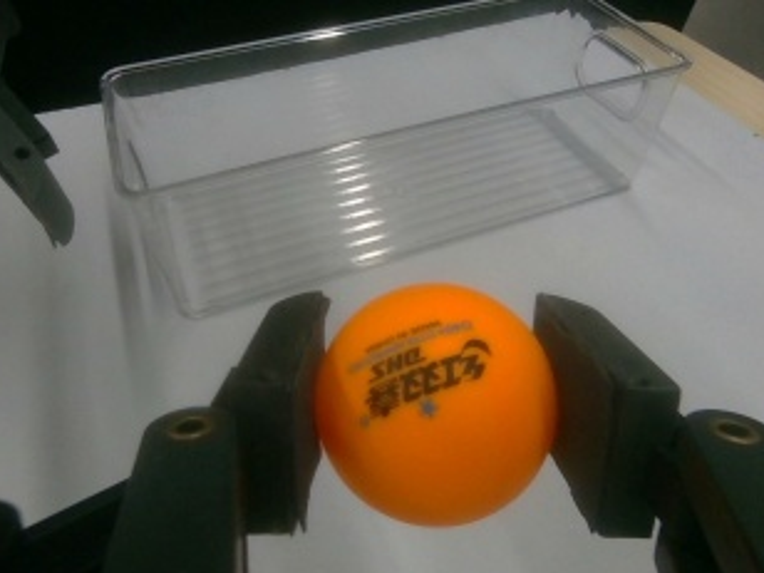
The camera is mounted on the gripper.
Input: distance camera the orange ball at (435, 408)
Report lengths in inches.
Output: 2.5 in
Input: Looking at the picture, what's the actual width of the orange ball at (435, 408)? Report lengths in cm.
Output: 3.3 cm
